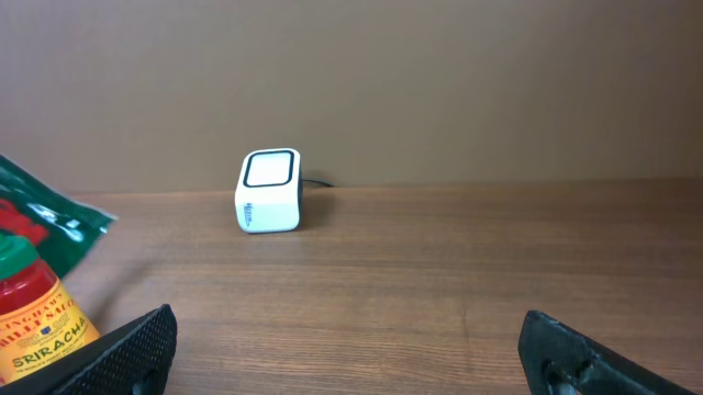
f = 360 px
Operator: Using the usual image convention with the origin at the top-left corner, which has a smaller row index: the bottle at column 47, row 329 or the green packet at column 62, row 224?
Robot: The green packet
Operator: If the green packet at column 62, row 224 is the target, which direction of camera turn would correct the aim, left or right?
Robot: Left
